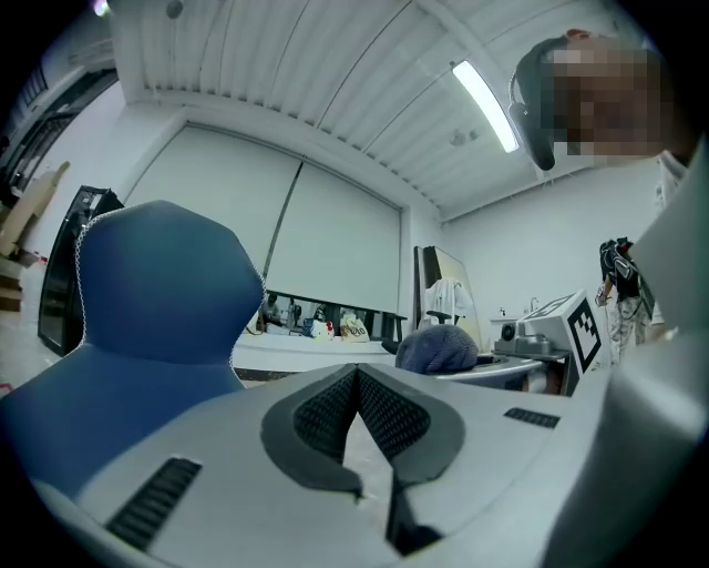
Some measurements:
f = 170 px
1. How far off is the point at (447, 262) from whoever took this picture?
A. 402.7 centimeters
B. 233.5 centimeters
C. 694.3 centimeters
B.
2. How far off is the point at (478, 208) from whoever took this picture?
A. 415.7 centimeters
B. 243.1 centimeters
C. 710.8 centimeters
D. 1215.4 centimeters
B.
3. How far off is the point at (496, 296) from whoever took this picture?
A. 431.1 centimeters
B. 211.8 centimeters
B.
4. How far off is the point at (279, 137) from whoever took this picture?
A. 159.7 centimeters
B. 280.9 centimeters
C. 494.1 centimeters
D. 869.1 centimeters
A.
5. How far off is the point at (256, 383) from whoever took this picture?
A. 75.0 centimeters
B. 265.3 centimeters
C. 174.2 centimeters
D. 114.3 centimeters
D.
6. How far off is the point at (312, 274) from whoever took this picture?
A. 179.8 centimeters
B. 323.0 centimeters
A.
